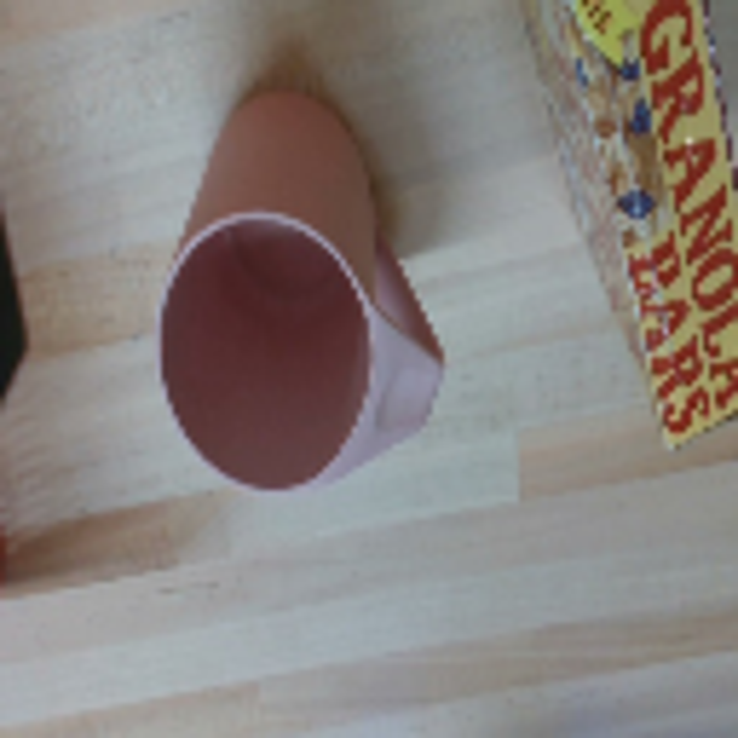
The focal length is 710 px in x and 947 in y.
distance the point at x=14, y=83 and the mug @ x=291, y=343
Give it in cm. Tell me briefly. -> The distance is about 13.5 cm.
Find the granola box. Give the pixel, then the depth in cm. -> x=654, y=204, 17.7 cm
